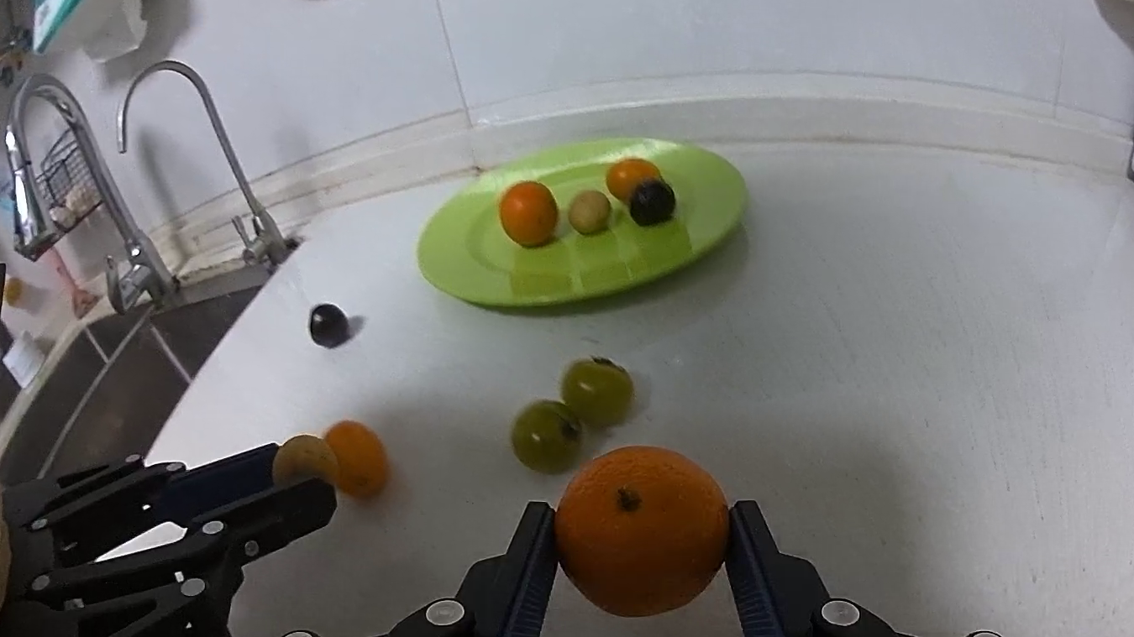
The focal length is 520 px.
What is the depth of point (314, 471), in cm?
15.2
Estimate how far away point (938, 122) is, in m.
0.38
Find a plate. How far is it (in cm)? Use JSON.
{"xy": [467, 258], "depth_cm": 30.8}
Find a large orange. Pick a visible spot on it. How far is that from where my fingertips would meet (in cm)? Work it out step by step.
Where the fingertips would meet: at (644, 517), depth ≈ 12.9 cm
Large orange: at (640, 524), depth ≈ 10.2 cm
Forward = object depth - fingertip depth = 10.2 - 12.9 = -2.7 cm
Right of the fingertips ≈ -0.1 cm
Down from the fingertips ≈ -0.6 cm
Total distance = sqrt(forward^2 + right^2 + down^2) = sqrt((-2.7)^2 + (-0.1)^2 + (-0.6)^2) = 2.8 cm
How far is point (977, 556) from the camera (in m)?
0.15
